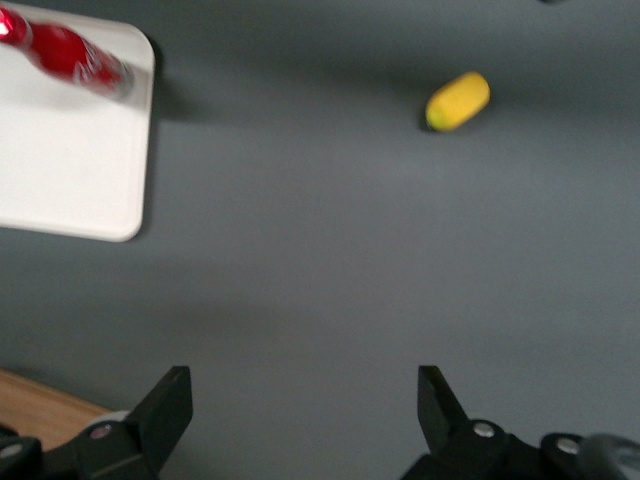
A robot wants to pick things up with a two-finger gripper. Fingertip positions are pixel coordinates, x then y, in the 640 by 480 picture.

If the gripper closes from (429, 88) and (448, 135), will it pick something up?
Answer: Yes

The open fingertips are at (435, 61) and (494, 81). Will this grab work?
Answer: No

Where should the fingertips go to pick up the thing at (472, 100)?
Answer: [[440, 81], [466, 125]]

